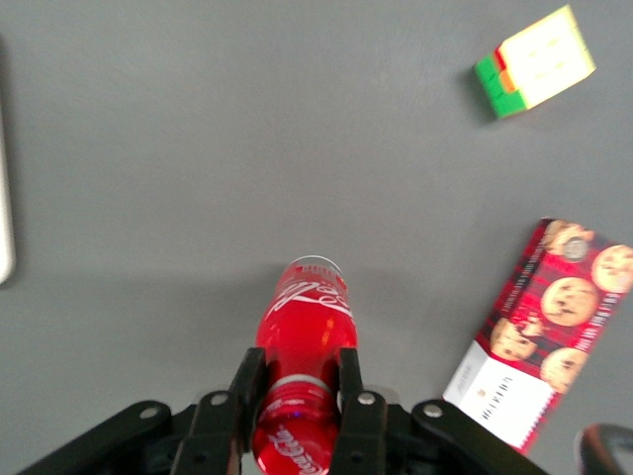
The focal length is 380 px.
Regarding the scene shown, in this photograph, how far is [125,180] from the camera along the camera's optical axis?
0.377 meters

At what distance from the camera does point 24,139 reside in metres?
0.371

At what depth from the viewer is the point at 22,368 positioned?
412 millimetres

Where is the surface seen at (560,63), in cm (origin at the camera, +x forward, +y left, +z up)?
(30.4, -19.2, 14.0)

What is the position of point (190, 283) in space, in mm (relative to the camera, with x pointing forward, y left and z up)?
(394, 136, -47)

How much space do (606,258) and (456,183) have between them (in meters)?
0.151

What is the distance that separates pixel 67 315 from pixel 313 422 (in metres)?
0.387

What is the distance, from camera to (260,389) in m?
0.140

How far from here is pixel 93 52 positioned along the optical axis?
0.357 m

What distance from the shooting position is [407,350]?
1.330 ft

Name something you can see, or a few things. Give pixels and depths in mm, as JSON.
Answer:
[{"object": "bottle", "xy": [302, 361], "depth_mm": 150}]

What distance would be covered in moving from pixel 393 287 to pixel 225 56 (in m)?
0.278

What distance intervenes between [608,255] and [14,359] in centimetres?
61.2

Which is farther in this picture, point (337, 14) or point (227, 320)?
point (227, 320)

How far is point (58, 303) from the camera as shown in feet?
1.310

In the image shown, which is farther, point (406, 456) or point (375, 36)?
point (375, 36)

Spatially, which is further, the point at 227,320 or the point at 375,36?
the point at 227,320

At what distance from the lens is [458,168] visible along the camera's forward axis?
0.372 meters
